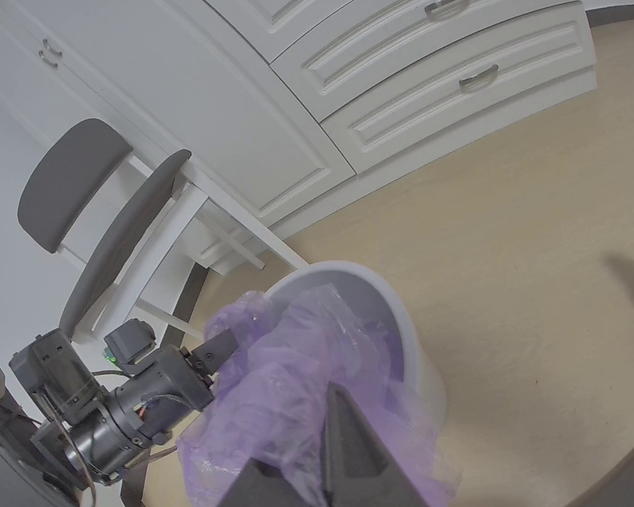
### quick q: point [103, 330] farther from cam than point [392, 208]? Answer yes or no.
No

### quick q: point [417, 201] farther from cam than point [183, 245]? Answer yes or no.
No

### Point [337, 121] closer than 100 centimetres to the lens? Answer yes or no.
Yes

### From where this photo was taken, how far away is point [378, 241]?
56.5 centimetres or so.

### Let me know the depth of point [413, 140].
Roughly 55.7 centimetres from the viewpoint.

